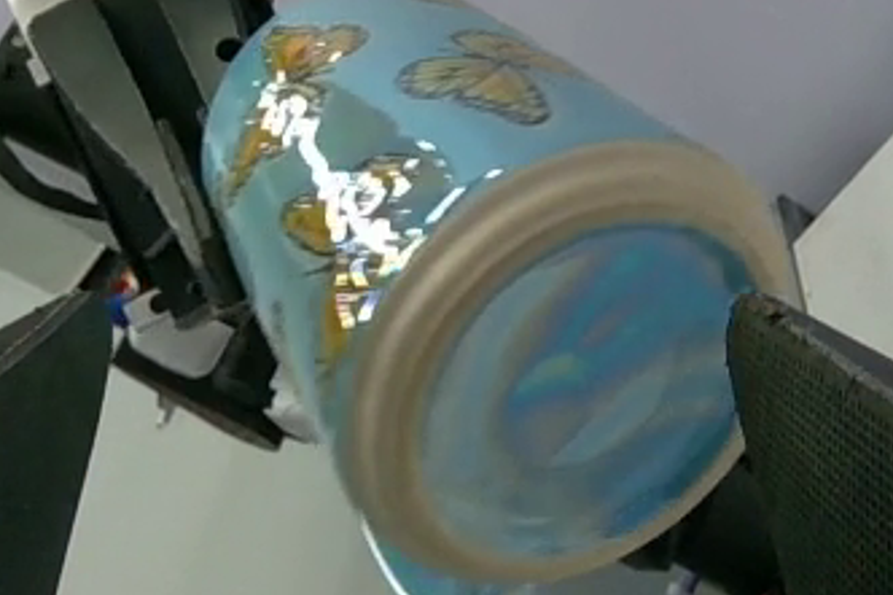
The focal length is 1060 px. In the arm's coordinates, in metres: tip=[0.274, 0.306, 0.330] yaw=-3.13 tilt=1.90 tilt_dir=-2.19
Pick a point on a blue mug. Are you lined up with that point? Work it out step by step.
Blue mug: pixel (493, 262)
Spot straight below the gripper: (426, 294)
Gap right in the image ≈ 0.008 m
Gap up in the image ≈ 0.004 m
Image right, in the arm's axes = (cos(yaw), sin(yaw)) = (cos(-3.13), sin(-3.13)) = (-1.000, -0.012)
Image up, in the arm's axes = (-sin(yaw), cos(yaw)) = (0.012, -1.000)
Move = gap right × image right + gap up × image up = 0.008 × (-1.000, -0.012) + 0.004 × (0.012, -1.000) = (-0.008, -0.004) m
Target = tip + move = (0.274, 0.306) + (-0.008, -0.004) = (0.266, 0.302) m
Distance to move = √((-0.008)² + (-0.004)²) = 0.009 m
Lined up (within 0.02 m)? 0.009 < 0.02, so yes
